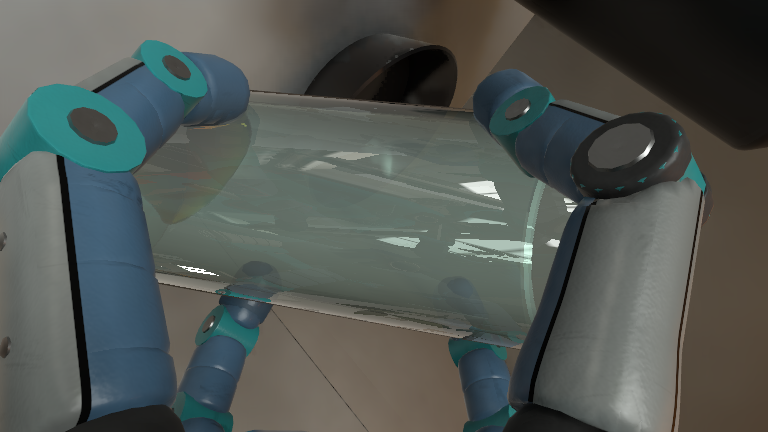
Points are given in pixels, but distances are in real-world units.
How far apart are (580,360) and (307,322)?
1.765 feet

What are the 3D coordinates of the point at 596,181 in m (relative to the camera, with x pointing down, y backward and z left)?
(-0.005, -0.060, -0.030)

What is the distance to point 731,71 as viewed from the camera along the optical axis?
0.181m

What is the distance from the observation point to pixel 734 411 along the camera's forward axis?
604 millimetres

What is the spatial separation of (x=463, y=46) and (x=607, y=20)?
203 mm

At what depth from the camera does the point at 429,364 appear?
0.650m

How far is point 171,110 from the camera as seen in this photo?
76 millimetres

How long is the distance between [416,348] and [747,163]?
0.530 m

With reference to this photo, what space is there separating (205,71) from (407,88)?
298 mm

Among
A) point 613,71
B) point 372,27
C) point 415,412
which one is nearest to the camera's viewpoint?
point 372,27

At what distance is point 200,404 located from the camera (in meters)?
0.110

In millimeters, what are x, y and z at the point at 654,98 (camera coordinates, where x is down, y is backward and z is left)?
(-173, -629, -397)

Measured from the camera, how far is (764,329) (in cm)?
58.4

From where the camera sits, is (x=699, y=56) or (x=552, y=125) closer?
(x=552, y=125)

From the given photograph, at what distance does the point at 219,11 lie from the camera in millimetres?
204

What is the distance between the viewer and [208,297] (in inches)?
19.15

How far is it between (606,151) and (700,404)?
760mm

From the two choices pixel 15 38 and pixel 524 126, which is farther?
pixel 15 38

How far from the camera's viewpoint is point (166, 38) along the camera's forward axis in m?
0.195

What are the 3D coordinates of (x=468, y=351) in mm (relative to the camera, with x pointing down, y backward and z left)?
(42, -133, -26)

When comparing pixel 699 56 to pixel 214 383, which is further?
pixel 699 56

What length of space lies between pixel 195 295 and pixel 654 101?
0.677 meters

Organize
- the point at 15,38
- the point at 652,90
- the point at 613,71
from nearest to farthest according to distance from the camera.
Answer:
the point at 15,38 → the point at 652,90 → the point at 613,71
